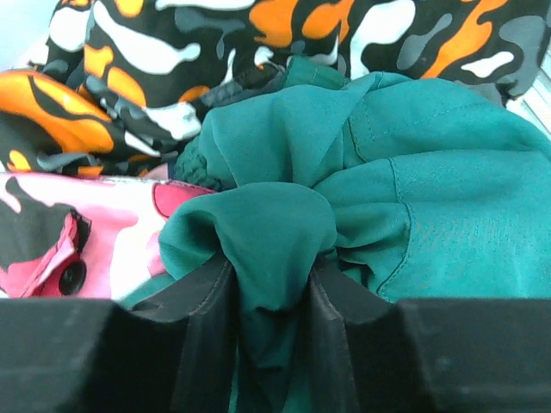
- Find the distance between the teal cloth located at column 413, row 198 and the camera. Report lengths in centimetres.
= 14
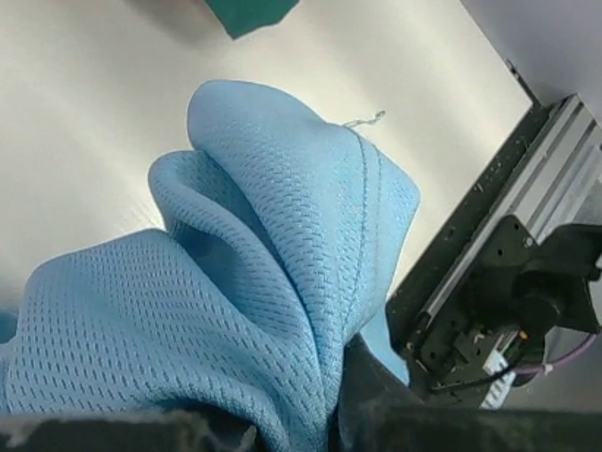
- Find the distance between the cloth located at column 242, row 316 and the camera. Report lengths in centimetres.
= 9
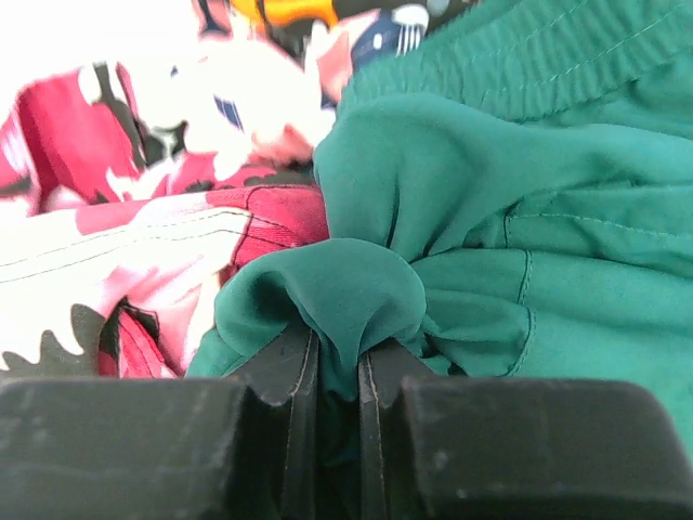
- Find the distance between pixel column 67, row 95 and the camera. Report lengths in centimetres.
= 37
